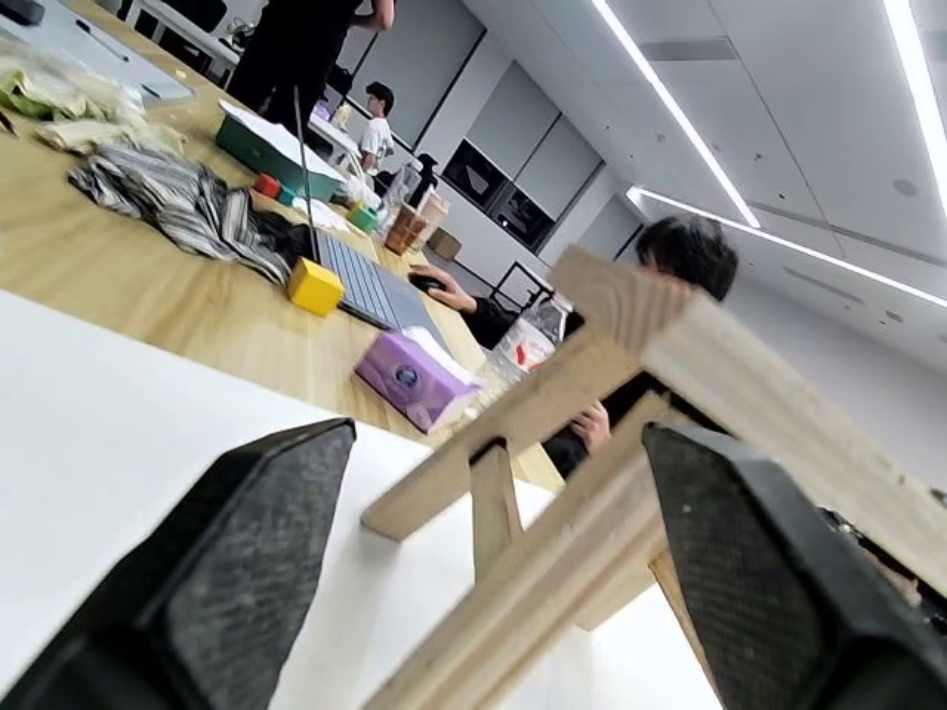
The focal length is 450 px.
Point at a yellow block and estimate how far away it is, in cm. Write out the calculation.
Location: (317, 289)
Opposite edges: (305, 308), (325, 268)
Size in the image = √((325 − 305)² + (308 − 268)²) = 45 px
Actual size ≈ 5.6 cm
Depth = focal length × actual size / size in the image = 450 × 5.6 / 45 = 56.0 cm
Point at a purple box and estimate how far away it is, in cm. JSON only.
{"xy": [406, 366], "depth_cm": 49.4}
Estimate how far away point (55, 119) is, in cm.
49.6
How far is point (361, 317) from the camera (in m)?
0.66
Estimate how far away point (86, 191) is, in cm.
44.7
